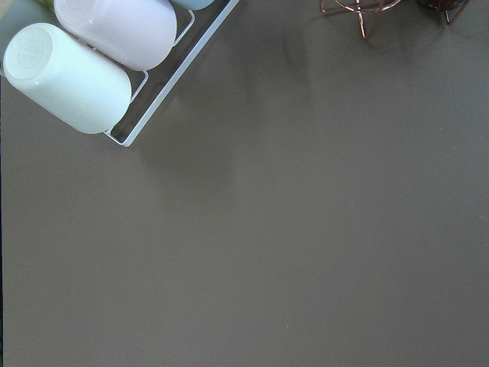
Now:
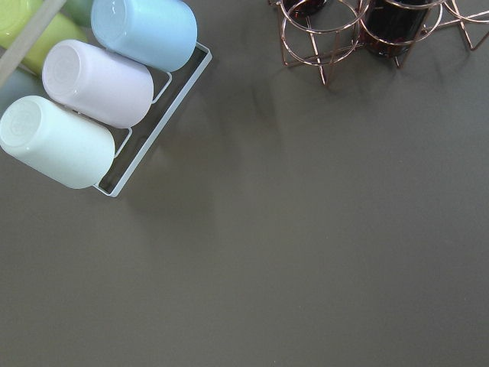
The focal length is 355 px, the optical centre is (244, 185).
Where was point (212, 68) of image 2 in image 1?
[239, 11]
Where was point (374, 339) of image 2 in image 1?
[391, 312]
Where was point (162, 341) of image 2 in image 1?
[171, 298]
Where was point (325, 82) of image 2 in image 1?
[364, 35]
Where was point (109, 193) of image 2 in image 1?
[121, 142]
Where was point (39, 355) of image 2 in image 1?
[45, 303]
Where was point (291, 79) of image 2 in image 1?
[327, 29]
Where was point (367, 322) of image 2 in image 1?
[386, 295]
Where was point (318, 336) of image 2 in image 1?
[334, 305]
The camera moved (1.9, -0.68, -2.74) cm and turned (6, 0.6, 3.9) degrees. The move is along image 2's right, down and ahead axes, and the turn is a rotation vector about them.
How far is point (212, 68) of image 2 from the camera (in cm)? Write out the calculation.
Same point in image 1: (239, 11)
Lens distortion: small
Without the rotation = (239, 11) rotated by (-6, -0.6, -3.9) degrees = (225, 56)
Shift in x = 225 − 212 = 13 px
Pixels from centre = 225 − 244 = -19 px
Depth = (focal length × move right − pixels from centre × move ahead) / shift = (355 × 1.9 − (-19) × (-2.74)) / 13 = (674.5 − 52.06) / 13 = 622.44 / 13 = 47.9 cm
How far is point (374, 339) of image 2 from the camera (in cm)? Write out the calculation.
Same point in image 1: (391, 312)
Lens distortion: small
Without the rotation = (391, 312) rotated by (-6, -0.6, -3.9) degrees = (403, 344)
Shift in x = 403 − 374 = 29 px
Pixels from centre = 403 − 244 = 159 px
Depth = (focal length × move right − pixels from centre × move ahead) / shift = (355 × 1.9 − 159 × (-2.74)) / 29 = (674.5 − (-435.66)) / 29 = 1110.16 / 29 = 38.3 cm
